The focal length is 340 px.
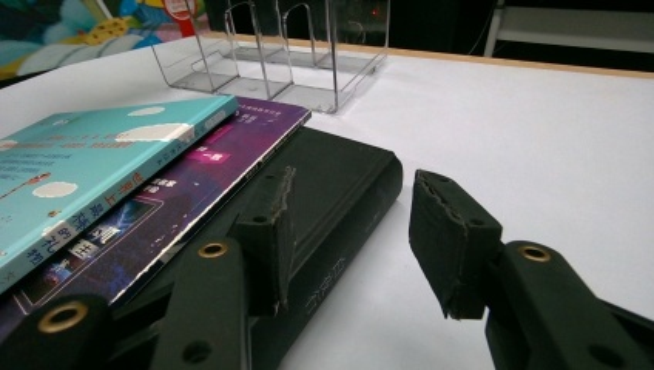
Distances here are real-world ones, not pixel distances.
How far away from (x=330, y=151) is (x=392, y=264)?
78 millimetres

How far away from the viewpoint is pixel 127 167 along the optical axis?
0.597 ft

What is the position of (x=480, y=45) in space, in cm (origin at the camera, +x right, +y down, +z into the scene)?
(81.7, -73.8, 176.5)

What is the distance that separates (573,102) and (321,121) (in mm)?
236

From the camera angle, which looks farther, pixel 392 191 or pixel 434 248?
pixel 392 191

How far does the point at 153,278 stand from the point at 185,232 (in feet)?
0.08

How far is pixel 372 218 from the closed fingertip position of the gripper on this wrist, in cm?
8.3

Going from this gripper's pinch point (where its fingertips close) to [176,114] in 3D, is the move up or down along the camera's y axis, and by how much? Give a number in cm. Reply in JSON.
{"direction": "up", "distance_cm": 5.6}

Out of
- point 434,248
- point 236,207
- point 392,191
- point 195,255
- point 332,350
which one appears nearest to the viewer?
point 195,255

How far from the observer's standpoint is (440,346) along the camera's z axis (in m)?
0.15

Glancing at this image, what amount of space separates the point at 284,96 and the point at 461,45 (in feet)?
5.68

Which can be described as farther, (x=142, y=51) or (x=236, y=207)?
(x=142, y=51)

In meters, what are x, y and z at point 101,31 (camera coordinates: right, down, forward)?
(-0.227, -0.155, 0.336)

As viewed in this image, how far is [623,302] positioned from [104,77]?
0.58m

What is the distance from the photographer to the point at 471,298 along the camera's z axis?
7.9 centimetres

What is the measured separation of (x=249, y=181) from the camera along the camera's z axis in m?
0.20

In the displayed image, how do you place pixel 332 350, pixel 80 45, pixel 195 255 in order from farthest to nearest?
pixel 80 45 > pixel 332 350 > pixel 195 255

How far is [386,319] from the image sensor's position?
0.17 meters

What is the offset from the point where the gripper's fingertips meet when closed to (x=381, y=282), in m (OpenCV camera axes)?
(0.022, 0.047, 0.071)

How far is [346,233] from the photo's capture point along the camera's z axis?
0.570 feet

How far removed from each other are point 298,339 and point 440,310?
72 millimetres

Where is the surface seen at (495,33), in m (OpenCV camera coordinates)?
(0.813, -0.727, 1.595)

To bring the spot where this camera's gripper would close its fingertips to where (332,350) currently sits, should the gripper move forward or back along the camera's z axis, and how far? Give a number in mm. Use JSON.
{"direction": "forward", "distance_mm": 45}

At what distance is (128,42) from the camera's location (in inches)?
14.13

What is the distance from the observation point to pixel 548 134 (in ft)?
0.90

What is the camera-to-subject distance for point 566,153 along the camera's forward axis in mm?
255
